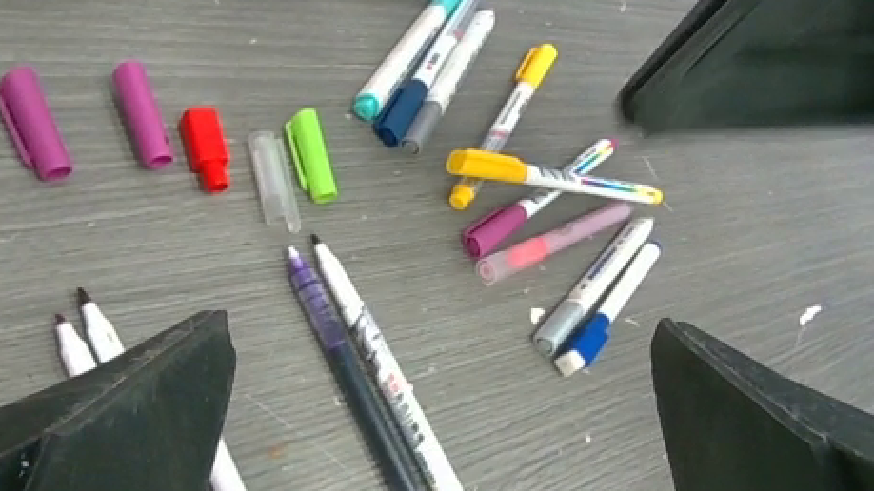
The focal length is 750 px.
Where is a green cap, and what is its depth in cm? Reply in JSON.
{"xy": [305, 136], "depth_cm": 32.2}
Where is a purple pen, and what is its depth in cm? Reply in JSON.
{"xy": [377, 425], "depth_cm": 28.8}
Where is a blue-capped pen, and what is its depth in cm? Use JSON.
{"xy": [395, 120], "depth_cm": 35.3}
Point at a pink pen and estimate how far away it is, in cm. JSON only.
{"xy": [534, 250], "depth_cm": 36.7}
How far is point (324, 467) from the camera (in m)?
0.277
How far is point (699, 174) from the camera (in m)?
0.490
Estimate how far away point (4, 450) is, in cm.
7.9
